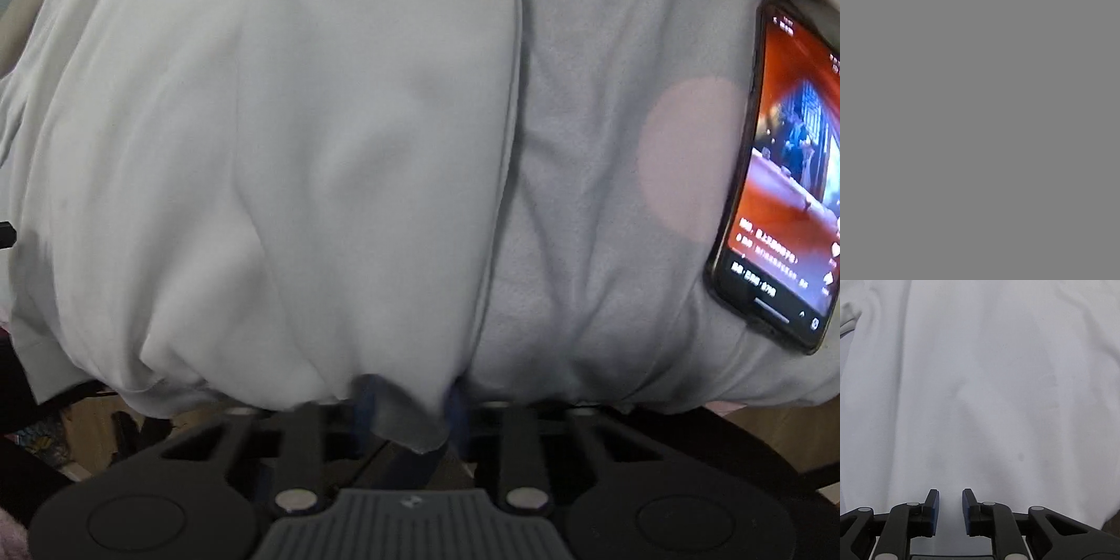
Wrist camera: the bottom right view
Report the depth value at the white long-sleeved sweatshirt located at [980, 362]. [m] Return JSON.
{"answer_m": 0.228}
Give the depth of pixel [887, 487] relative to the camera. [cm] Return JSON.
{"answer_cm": 17.6}
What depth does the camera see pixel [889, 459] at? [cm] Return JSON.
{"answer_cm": 18.3}
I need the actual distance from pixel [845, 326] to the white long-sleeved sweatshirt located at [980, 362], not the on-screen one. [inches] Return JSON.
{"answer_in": 6.5}
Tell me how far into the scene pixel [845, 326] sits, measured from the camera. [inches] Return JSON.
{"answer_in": 8.3}
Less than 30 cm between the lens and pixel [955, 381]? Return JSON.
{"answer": true}
